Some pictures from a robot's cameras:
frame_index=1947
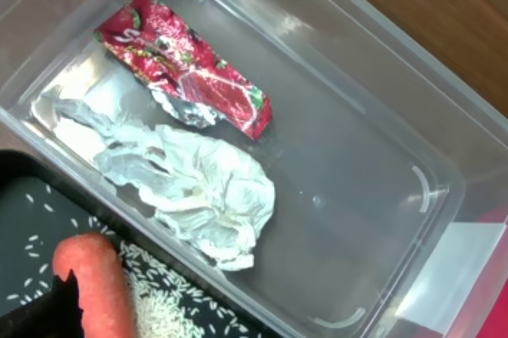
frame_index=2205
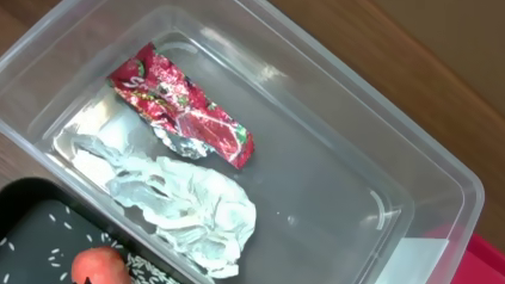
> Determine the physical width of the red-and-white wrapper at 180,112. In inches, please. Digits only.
2.0
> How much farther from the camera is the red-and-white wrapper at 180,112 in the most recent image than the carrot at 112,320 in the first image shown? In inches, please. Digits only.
2.4
